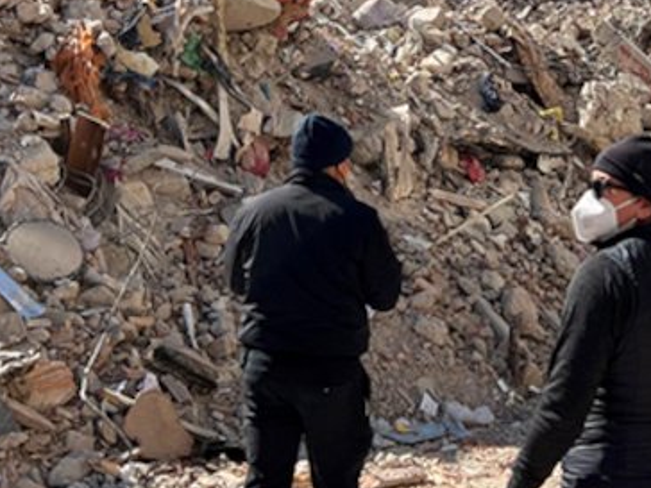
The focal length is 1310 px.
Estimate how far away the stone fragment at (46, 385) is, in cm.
549.6
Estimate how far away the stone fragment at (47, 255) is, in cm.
609.8
